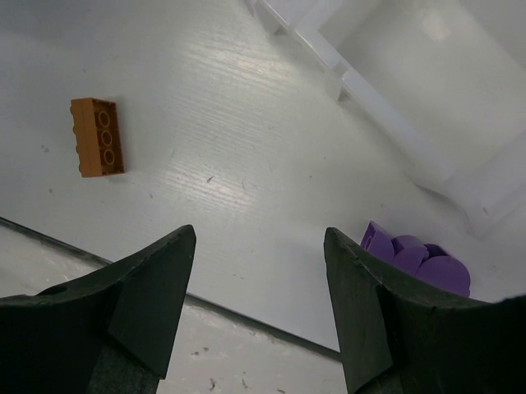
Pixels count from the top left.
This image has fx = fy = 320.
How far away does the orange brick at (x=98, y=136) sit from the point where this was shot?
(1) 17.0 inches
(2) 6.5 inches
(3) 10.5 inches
3
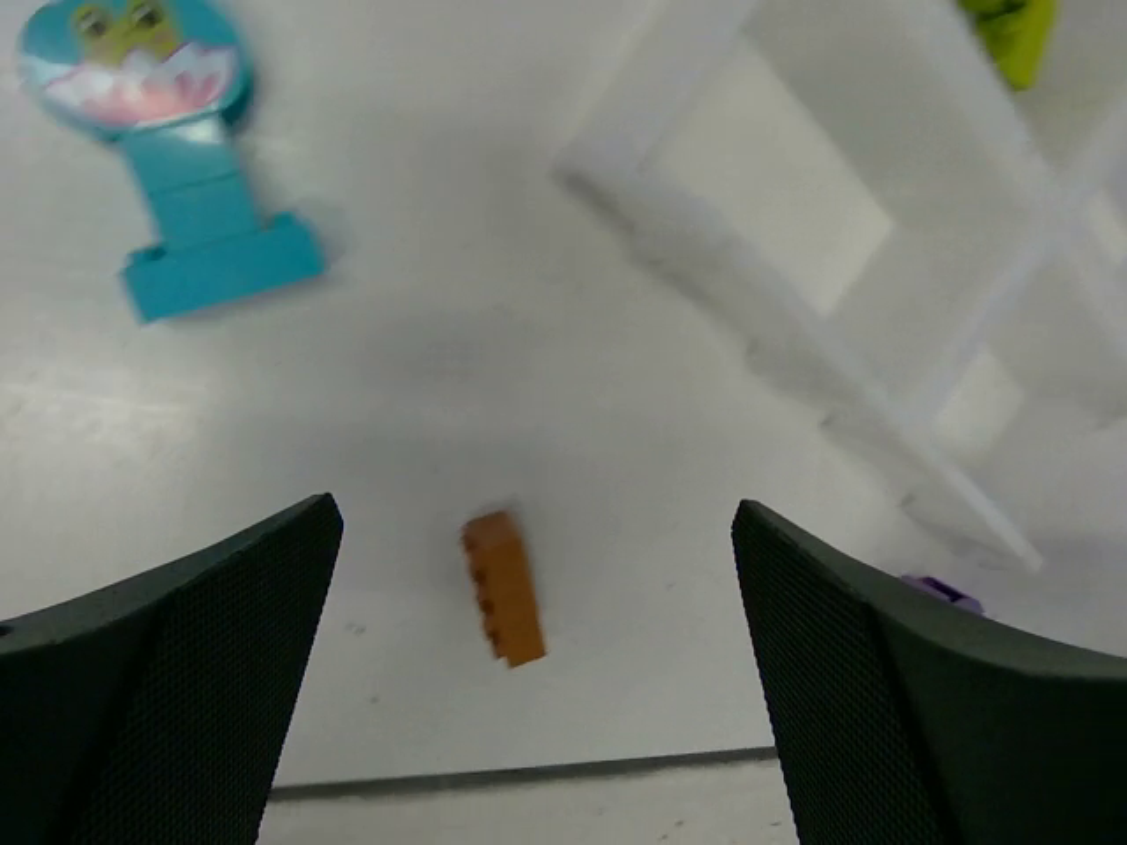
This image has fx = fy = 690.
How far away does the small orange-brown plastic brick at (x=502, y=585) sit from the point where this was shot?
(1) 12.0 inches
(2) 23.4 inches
1
